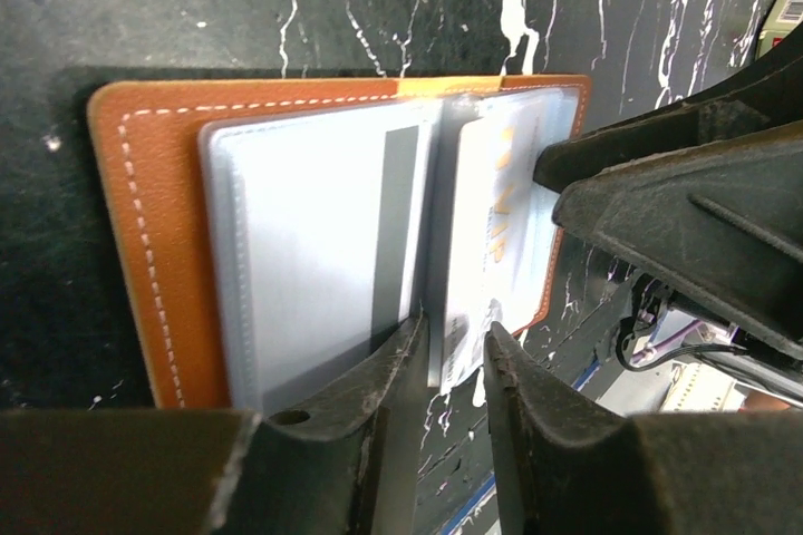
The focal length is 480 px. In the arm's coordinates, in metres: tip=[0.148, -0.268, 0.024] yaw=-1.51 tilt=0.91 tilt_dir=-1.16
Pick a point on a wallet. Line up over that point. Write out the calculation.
Wallet: at (147, 116)
Spot straight below the gripper: (450, 328)
Error right in the picture ≈ -0.059 m
Error up in the picture ≈ 0.078 m
Picture right, in the arm's axes = (cos(yaw), sin(yaw)) = (cos(-1.51), sin(-1.51)) = (0.061, -0.998)
Picture up, in the arm's axes = (-sin(yaw), cos(yaw)) = (0.998, 0.061)
Move = error right · picture right + error up · picture up = -0.059 · (0.061, -0.998) + 0.078 · (0.998, 0.061) = (0.074, 0.064) m
Target = tip + move = (0.148, -0.268) + (0.074, 0.064) = (0.222, -0.204) m
Length of the move = √(0.074² + 0.064²) = 0.098 m
Lined up before moving (within 0.02 m)? 0.098 ≥ 0.02, so no
